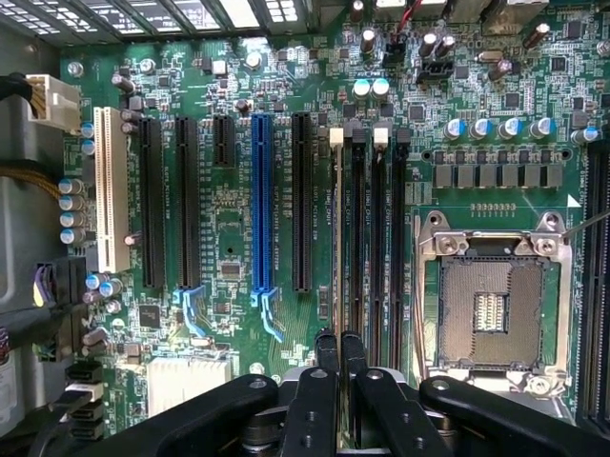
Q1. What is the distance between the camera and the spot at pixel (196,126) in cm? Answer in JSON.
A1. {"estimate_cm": 20.1}

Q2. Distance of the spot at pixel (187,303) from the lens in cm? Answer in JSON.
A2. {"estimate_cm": 19.4}

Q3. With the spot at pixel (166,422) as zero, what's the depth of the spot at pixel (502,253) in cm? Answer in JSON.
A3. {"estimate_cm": 10.5}

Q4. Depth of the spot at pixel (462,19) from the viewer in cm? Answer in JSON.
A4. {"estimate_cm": 18.0}

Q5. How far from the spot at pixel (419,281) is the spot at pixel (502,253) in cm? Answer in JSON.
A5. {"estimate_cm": 4.3}

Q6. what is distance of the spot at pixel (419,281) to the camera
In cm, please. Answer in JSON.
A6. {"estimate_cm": 19.2}

